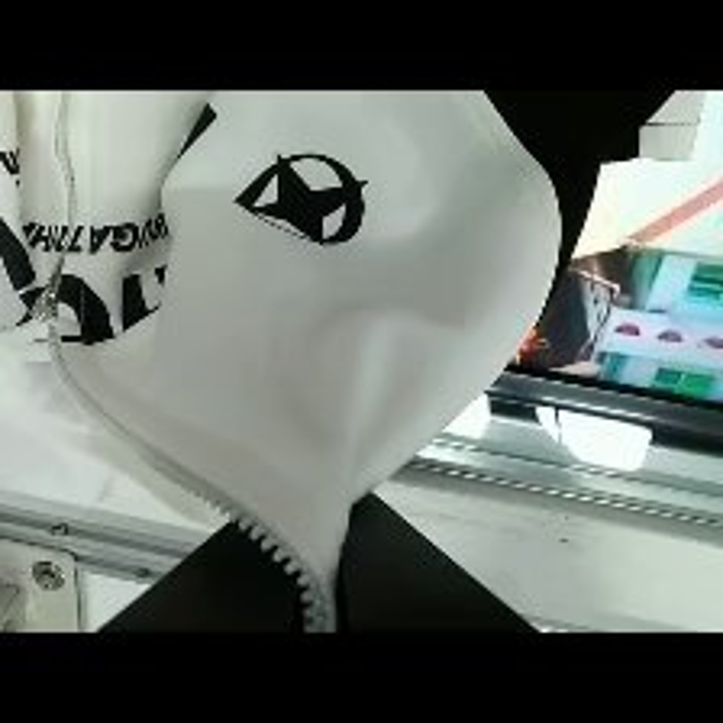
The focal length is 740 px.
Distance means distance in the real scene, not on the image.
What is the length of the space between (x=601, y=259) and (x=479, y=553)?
169 millimetres

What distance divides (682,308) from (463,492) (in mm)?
135

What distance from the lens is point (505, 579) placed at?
40.1 cm

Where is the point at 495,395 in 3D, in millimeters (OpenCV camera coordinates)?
(86, -3, 349)

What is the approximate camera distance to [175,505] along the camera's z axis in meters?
0.423

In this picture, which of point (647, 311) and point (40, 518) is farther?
point (40, 518)

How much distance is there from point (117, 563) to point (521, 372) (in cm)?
26.8

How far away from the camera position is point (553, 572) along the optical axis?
1.288 ft

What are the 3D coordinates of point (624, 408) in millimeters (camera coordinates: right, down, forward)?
(141, 3, 337)

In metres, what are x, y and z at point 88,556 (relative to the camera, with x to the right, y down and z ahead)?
(-0.139, 0.096, 0.456)

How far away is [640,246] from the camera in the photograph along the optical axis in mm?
300

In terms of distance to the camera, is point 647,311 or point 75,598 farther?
point 75,598

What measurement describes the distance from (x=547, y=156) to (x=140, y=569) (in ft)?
1.062

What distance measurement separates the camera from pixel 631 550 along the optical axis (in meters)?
0.376

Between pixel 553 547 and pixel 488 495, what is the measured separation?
4.5 centimetres

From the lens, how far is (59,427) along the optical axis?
41.1 cm

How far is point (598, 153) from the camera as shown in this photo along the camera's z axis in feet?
0.930

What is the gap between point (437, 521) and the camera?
390 mm

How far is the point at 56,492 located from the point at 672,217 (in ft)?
1.151

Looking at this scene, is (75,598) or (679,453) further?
(75,598)

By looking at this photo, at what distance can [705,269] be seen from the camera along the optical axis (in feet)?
0.984
